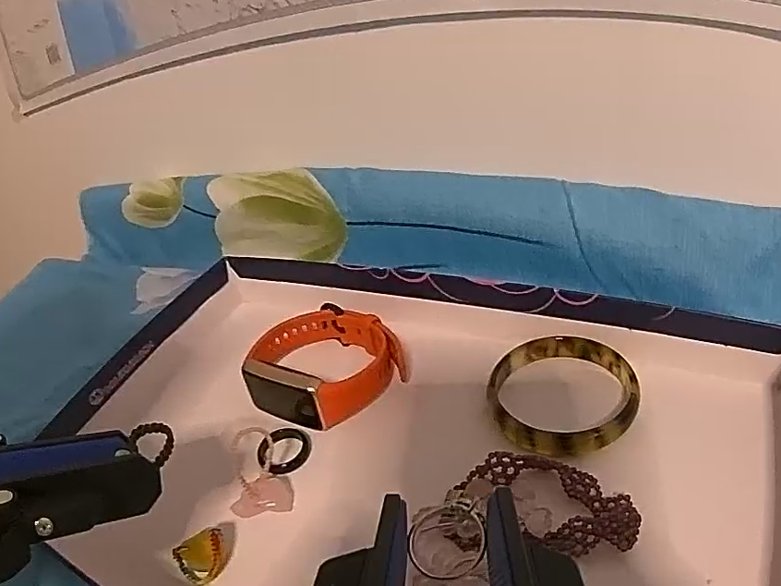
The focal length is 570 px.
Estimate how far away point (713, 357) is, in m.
0.22
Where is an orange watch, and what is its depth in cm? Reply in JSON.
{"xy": [298, 396], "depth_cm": 22.0}
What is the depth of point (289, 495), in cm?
20.5
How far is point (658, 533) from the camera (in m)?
0.17
